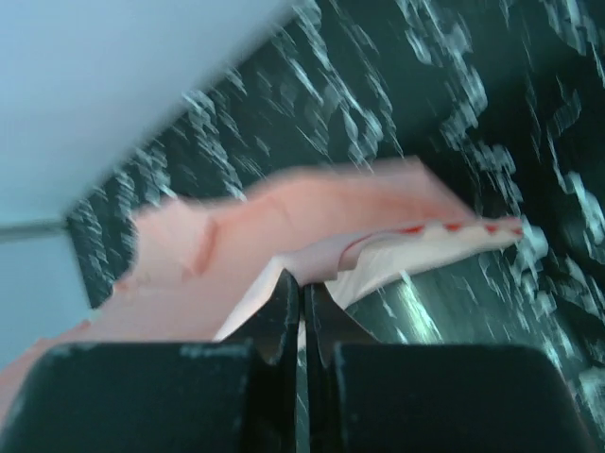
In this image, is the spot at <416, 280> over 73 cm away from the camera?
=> no
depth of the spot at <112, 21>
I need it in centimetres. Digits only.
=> 37.6
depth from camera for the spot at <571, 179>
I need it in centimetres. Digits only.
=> 32.5
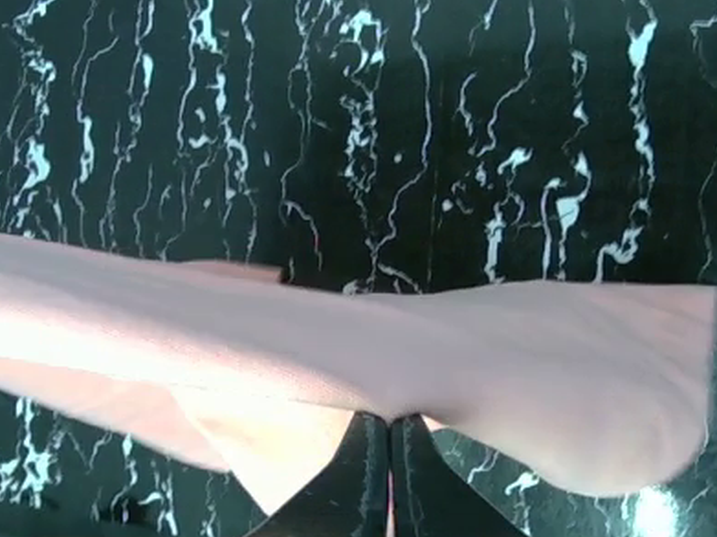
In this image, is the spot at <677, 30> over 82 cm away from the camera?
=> no
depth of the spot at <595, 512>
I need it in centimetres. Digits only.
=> 43.3
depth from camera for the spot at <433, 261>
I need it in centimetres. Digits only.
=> 48.7
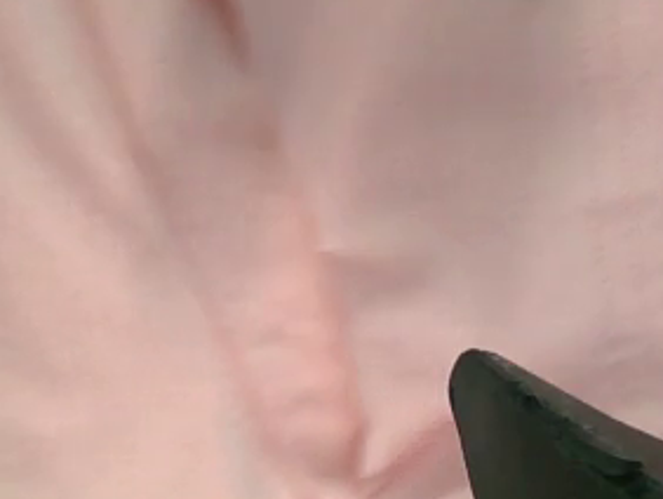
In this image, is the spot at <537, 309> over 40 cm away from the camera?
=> no
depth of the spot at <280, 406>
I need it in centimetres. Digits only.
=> 22.6
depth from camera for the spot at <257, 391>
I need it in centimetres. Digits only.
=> 22.5
